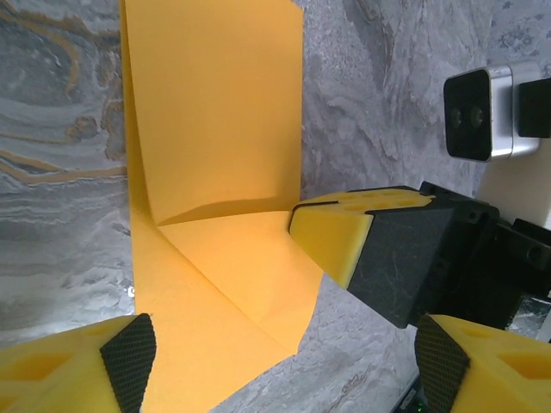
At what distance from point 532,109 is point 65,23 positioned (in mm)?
167

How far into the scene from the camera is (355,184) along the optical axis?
23.8 cm

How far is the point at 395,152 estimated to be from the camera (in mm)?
289

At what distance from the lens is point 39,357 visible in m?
0.070

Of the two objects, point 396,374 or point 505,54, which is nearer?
point 396,374

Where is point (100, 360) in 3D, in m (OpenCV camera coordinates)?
(-0.037, 0.032, 0.069)

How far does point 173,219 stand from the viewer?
128 millimetres

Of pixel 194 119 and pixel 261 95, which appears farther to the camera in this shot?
pixel 261 95

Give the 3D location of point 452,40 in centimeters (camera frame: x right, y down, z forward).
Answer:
(19.7, -19.1, 38.1)

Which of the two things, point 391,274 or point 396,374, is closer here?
point 391,274

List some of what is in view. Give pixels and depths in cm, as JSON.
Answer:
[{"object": "paper", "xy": [215, 112], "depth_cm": 13.7}]

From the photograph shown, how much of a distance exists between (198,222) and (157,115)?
43mm

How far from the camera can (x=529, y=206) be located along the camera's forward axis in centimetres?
14.4

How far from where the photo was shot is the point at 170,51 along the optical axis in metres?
0.119

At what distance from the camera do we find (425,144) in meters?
0.351

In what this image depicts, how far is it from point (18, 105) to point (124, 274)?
59mm

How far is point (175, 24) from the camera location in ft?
0.390

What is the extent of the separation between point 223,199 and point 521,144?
12.8 cm
